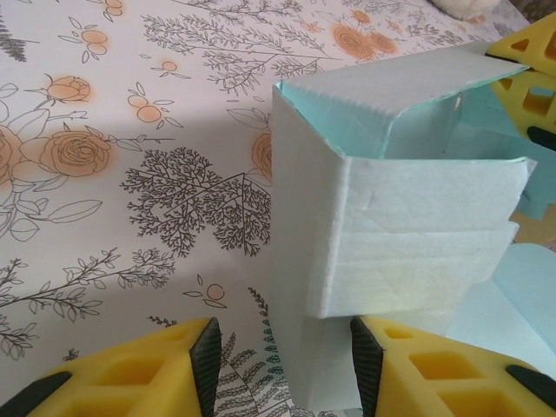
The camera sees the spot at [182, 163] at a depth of 17.4 cm.
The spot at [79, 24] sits 19.2 cm from the camera.
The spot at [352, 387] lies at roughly 11.3 cm from the camera.
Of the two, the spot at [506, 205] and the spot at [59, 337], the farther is the spot at [59, 337].
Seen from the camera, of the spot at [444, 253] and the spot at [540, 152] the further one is the spot at [540, 152].
